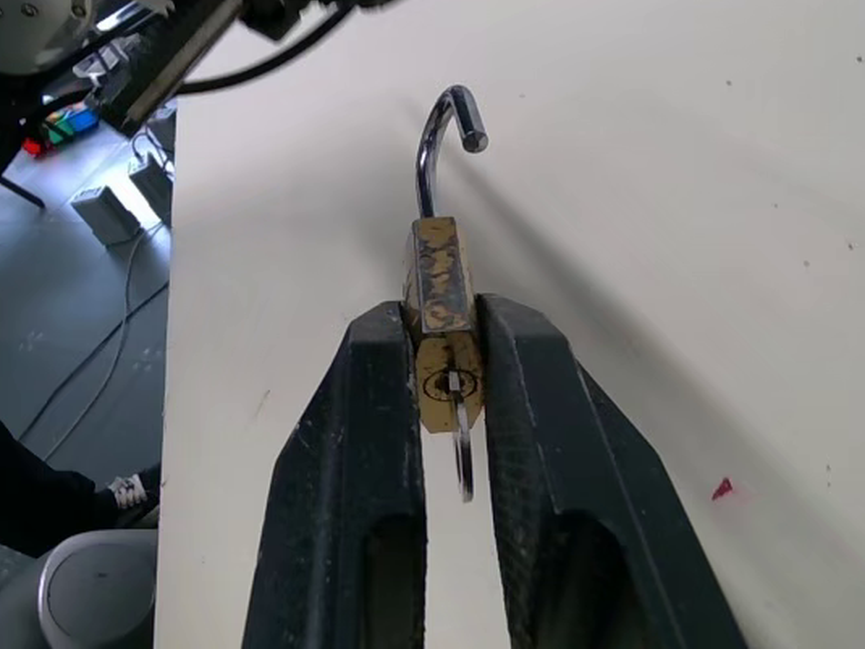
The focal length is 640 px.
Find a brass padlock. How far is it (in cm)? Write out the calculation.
Location: (438, 285)
Endpoints: (405, 292), (473, 293)
Apparent span = √((473 - 405)² + (293 - 292)²) = 68 px
True span ≈ 1.0 cm
Depth = focal length · true span / apparent span = 640 · 1.0 / 68 = 9.4 cm
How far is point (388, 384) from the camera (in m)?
0.073
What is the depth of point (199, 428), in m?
0.247
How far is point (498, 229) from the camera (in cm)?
25.9
